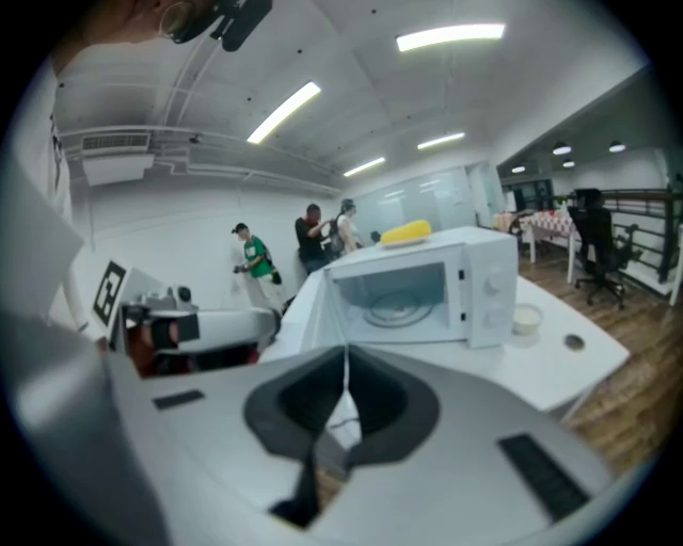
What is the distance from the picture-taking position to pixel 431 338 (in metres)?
0.357

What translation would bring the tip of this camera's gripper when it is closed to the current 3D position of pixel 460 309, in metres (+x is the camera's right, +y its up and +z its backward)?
(0.261, -0.040, -0.202)

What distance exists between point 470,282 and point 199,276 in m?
3.219

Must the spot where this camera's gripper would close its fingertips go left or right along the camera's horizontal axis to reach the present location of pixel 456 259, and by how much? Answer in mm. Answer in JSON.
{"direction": "right", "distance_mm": 228}

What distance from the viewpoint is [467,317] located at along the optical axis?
29.8cm

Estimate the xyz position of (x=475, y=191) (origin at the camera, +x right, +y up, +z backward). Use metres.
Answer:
(3.937, 2.359, -3.851)

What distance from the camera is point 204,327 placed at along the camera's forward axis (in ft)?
0.285

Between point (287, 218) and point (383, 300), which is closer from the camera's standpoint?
point (383, 300)

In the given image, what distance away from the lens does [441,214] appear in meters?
4.435

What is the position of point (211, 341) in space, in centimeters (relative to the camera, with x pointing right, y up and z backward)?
(-9.5, -5.2, -8.8)

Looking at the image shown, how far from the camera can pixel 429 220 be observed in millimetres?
4636

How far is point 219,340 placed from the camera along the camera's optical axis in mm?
90

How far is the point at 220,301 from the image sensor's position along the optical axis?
7.607ft

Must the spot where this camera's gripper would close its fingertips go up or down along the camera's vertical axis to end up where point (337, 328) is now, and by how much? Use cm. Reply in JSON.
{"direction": "down", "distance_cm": 11.8}

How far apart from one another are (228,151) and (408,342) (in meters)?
4.040

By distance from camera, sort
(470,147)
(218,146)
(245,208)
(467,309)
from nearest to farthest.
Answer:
1. (467,309)
2. (218,146)
3. (245,208)
4. (470,147)

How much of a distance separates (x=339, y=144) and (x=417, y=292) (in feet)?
16.577

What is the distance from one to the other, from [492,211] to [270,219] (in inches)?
245.66

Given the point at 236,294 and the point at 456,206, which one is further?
the point at 456,206

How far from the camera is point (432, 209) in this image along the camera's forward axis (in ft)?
14.784

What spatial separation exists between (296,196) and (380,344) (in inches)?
179.48

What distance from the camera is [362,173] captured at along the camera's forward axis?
203.14 inches

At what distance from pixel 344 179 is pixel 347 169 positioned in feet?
1.689

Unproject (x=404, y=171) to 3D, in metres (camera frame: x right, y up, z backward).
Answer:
(1.880, 3.140, -4.549)

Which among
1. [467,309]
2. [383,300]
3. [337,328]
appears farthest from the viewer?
[383,300]

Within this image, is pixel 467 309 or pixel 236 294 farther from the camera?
pixel 236 294

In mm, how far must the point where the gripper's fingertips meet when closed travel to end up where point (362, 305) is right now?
504
